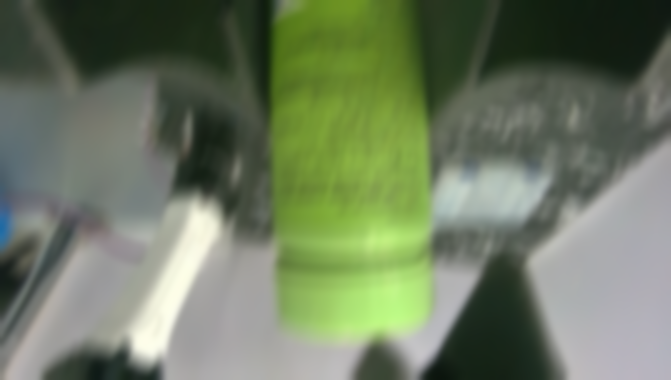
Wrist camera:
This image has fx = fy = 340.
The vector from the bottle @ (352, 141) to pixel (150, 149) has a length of 57.4 centimetres.
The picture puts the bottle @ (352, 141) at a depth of 8.6 centimetres.
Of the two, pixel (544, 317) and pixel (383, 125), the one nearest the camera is pixel (383, 125).
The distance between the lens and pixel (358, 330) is 8.6 centimetres.
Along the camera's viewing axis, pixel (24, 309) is 55.1 centimetres out.
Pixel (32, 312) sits 55.9 centimetres from the camera.
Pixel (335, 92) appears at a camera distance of 8.7 centimetres.
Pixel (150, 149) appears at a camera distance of 56.1 centimetres.
